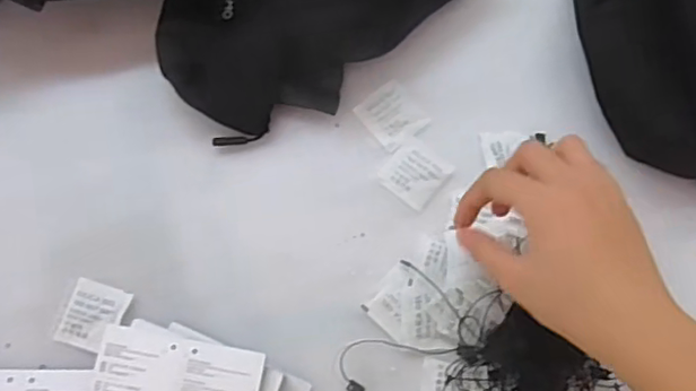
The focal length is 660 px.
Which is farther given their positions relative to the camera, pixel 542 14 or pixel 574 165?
pixel 542 14

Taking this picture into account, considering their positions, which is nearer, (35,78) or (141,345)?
(141,345)

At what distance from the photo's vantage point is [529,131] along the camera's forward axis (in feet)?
1.536

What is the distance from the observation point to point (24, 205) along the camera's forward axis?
445 mm

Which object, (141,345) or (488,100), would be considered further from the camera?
(488,100)

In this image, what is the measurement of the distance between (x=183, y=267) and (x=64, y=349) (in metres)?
0.089

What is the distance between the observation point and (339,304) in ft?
1.408

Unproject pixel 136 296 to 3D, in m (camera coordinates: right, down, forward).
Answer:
(-0.137, 0.065, 0.429)

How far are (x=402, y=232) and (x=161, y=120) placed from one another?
0.606ft

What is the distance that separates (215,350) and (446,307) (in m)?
0.145

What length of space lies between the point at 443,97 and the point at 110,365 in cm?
28.5

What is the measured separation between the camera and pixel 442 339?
417 millimetres

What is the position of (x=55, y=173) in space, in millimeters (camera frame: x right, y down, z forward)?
(-199, -15, 453)

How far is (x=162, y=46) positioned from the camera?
467 millimetres

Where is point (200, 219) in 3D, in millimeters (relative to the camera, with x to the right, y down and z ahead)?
(-100, 16, 448)

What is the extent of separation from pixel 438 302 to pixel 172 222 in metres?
0.185

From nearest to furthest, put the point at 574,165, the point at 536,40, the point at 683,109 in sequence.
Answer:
the point at 574,165 → the point at 683,109 → the point at 536,40

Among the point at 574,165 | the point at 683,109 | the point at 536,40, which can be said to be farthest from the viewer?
the point at 536,40

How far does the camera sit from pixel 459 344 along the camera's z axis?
0.414 m

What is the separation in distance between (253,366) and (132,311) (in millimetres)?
92

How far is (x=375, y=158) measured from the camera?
464 millimetres

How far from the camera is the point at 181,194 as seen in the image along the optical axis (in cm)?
45.2

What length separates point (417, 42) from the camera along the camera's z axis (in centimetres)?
49.0
